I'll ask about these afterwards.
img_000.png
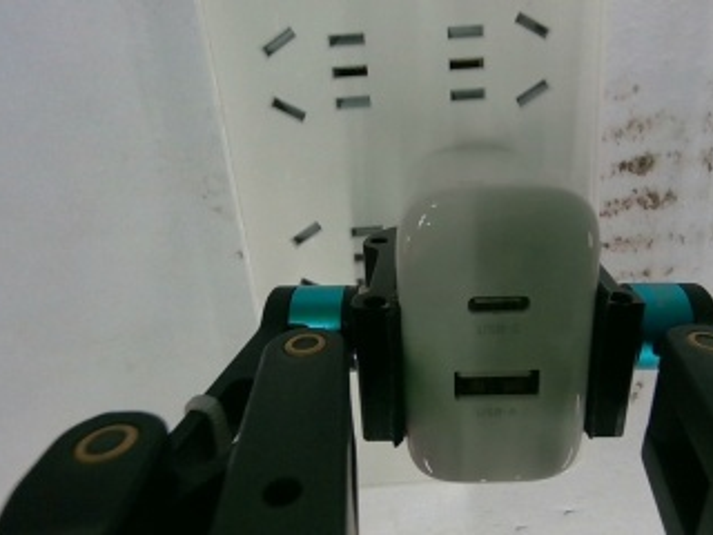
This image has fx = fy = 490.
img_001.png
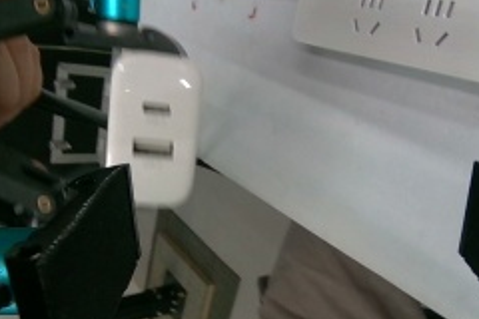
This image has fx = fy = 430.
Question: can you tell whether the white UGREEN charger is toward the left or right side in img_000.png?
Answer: Right.

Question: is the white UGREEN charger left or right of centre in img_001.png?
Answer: Left.

